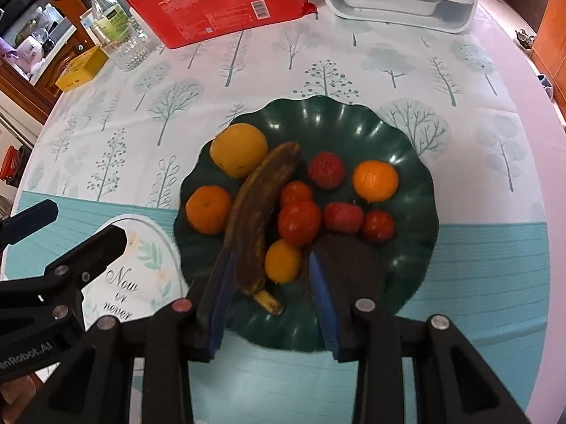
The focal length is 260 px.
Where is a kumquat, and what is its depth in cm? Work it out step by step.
Pixel: (282, 260)
Endpoints: (272, 281), (292, 246)
Apparent size = sqrt((292 - 272)**2 + (281 - 246)**2) = 40 px
Actual size ~ 3.2 cm
Depth = focal length * actual size / apparent size = 260 * 3.2 / 40 = 20.8 cm
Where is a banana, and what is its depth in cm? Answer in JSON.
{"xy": [257, 214], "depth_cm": 21.0}
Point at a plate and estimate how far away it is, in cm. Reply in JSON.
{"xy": [354, 118], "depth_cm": 24.0}
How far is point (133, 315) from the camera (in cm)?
23.9
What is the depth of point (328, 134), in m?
0.251
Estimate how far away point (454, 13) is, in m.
0.253
